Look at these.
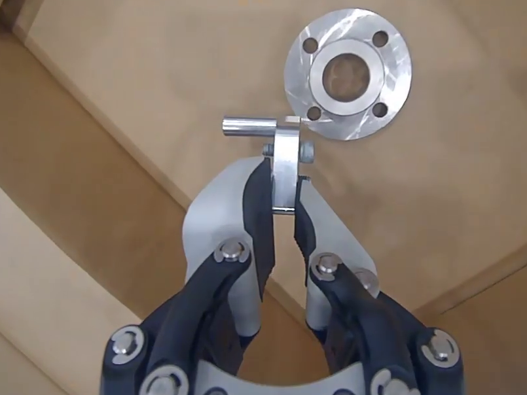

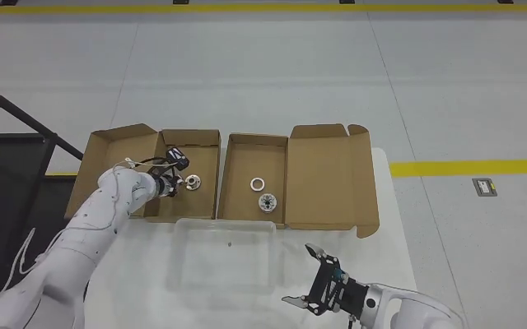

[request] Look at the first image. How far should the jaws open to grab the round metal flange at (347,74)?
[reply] 0.058 m
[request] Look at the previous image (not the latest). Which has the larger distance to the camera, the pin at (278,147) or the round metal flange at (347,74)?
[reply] The round metal flange
